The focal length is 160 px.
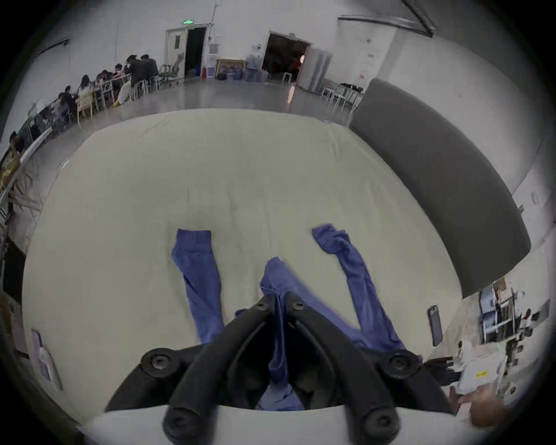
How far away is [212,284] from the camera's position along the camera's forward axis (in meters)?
0.301

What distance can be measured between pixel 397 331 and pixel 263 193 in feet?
1.855

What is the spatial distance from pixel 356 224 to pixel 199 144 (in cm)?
64.7

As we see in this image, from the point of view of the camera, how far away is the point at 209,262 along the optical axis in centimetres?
32.5

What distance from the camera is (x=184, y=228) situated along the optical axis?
35.3 cm

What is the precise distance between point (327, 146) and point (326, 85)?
20.543 ft

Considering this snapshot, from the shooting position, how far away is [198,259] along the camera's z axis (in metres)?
0.321

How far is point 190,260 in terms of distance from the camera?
31.5 centimetres

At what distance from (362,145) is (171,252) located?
3.997ft

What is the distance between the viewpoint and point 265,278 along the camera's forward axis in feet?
1.106

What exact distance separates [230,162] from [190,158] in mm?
148

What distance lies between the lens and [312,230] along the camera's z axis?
0.439 metres

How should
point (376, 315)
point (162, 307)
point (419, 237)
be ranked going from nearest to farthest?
1. point (162, 307)
2. point (376, 315)
3. point (419, 237)

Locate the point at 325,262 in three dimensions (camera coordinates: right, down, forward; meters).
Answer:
(0.118, 0.099, 0.394)

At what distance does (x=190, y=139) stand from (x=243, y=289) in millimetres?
621

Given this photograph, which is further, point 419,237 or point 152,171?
point 419,237

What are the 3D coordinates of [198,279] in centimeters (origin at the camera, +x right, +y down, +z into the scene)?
(-16.2, 11.4, 29.8)

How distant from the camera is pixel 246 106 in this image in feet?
7.926

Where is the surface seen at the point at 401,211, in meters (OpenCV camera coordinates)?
(0.573, -0.051, 0.630)

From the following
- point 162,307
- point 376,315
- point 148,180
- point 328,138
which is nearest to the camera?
point 162,307

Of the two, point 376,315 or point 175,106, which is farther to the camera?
point 175,106

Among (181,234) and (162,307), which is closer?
(162,307)

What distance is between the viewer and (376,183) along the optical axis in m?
0.707
